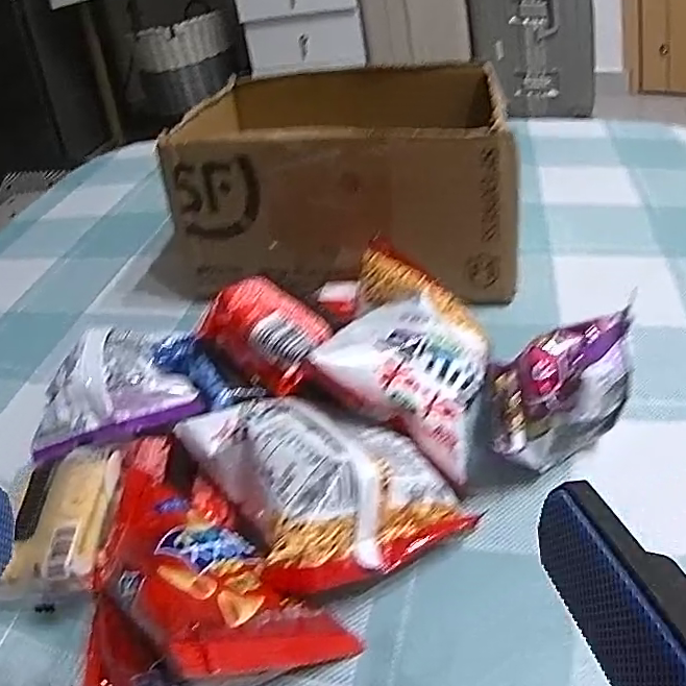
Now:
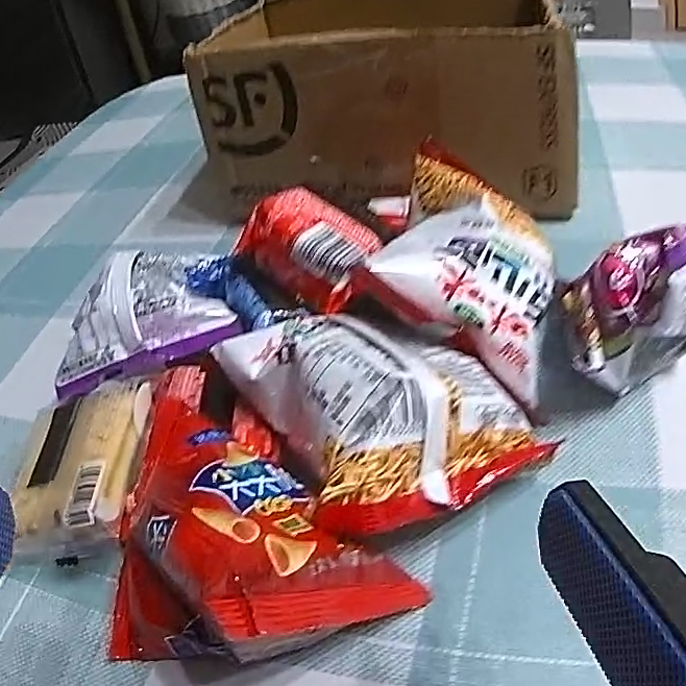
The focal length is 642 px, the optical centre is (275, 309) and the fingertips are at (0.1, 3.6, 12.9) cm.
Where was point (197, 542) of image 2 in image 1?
[163, 595]
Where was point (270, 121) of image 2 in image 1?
[234, 208]
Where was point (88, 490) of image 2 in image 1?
[64, 546]
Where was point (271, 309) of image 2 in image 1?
[230, 387]
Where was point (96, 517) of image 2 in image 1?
[71, 571]
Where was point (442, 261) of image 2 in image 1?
[382, 352]
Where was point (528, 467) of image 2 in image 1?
[453, 535]
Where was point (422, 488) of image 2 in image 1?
[355, 554]
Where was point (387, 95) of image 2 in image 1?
[341, 189]
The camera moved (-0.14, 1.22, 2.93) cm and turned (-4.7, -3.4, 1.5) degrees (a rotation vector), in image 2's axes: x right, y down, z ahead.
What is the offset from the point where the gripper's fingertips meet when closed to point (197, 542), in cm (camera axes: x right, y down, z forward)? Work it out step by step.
Match in image 1: (163, 595)
Lens distortion: too large to triangulate
Depth ≈ 13.8 cm
Right of the camera ≈ -1.8 cm
Down from the camera ≈ 5.3 cm
Offset = (right, down, depth) - fingertips = (-1.8, 5.3, 13.8) - (0.1, 3.6, 12.9) = (-1.9, 1.7, 0.9) cm
If I closed now, would that point be between the fingertips? no
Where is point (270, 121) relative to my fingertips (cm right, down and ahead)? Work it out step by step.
Match in image 1: (234, 208)
Lens distortion: too large to triangulate
Depth ≈ 32.0 cm
Right of the camera ≈ -0.2 cm
Down from the camera ≈ -9.7 cm
Offset = (right, down, depth) - fingertips = (-0.2, -9.7, 32.0) - (0.1, 3.6, 12.9) = (-0.3, -13.3, 19.1) cm
If I closed now, would that point be between the fingertips? no
